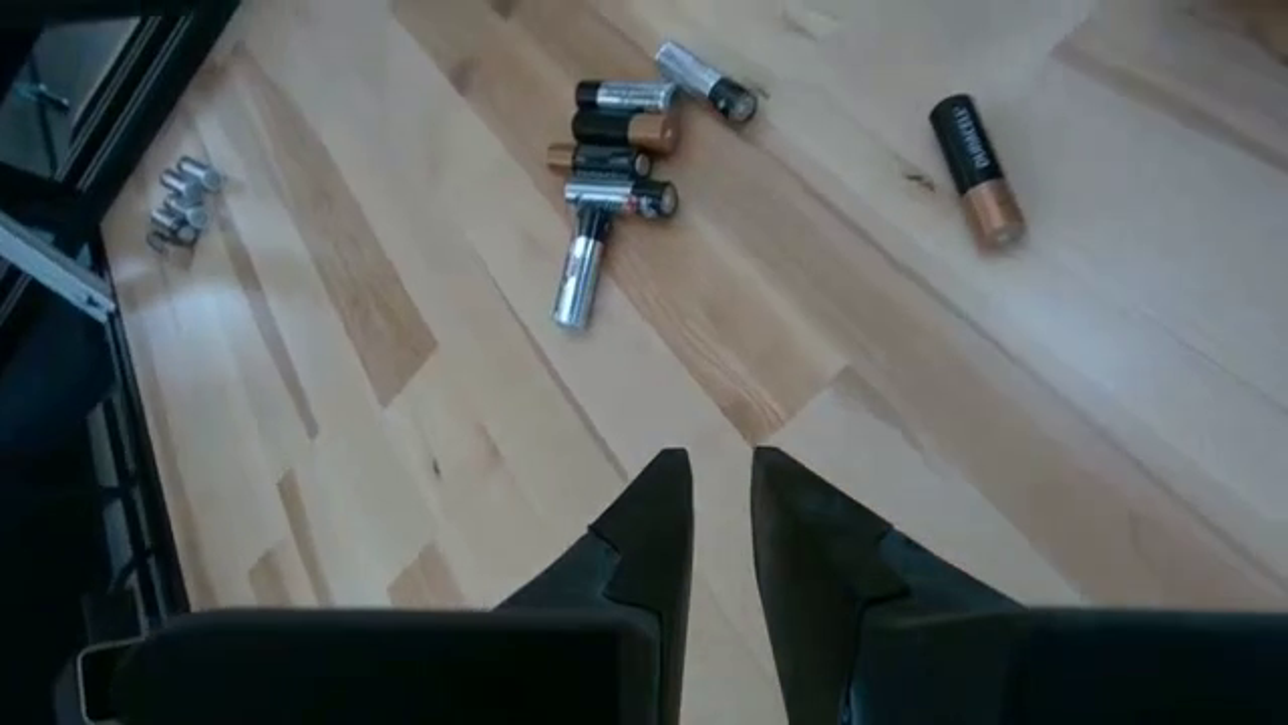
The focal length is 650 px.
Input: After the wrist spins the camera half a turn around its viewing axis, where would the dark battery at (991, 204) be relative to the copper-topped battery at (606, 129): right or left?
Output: left
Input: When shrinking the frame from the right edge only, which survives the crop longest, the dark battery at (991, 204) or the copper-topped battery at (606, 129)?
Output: the copper-topped battery
